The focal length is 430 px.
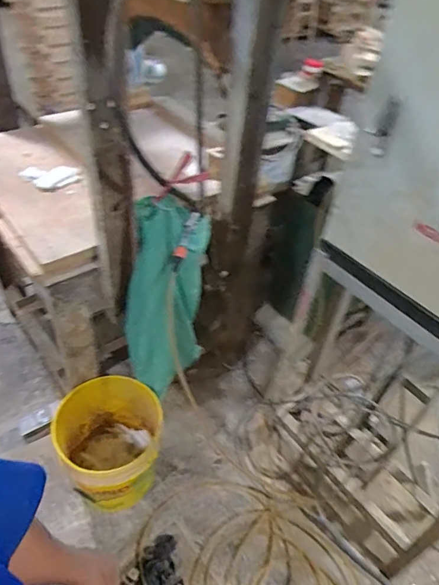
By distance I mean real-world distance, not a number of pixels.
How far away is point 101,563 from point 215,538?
823mm

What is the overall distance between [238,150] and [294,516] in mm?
1187

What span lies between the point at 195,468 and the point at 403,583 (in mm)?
740

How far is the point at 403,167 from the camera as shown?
829 mm

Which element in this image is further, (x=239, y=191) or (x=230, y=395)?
(x=230, y=395)

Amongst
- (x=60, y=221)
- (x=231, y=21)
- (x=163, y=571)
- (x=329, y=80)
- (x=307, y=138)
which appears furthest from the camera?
(x=329, y=80)

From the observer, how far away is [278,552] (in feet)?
4.545

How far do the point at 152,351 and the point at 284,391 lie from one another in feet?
1.725

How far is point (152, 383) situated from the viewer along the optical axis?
1.450 metres

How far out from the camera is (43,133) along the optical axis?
147.1cm

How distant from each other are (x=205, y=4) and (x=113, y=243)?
0.593 m

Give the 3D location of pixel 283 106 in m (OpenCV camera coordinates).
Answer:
(0.349, -1.017, 2.347)

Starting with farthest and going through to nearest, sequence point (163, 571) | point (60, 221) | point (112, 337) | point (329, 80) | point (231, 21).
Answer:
1. point (329, 80)
2. point (112, 337)
3. point (163, 571)
4. point (60, 221)
5. point (231, 21)

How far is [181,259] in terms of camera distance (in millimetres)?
1053

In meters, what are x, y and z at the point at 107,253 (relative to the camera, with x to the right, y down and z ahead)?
(-0.289, -0.101, 1.103)

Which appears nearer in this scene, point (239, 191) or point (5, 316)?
point (239, 191)

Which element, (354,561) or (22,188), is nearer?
(22,188)

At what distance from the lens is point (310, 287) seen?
3.752ft

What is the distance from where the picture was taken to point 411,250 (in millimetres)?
915

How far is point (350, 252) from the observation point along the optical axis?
3.327 ft

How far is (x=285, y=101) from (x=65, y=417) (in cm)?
198.9

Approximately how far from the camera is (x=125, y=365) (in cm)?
188.0

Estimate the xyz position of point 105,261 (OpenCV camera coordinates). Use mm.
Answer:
(-301, -81, 1124)
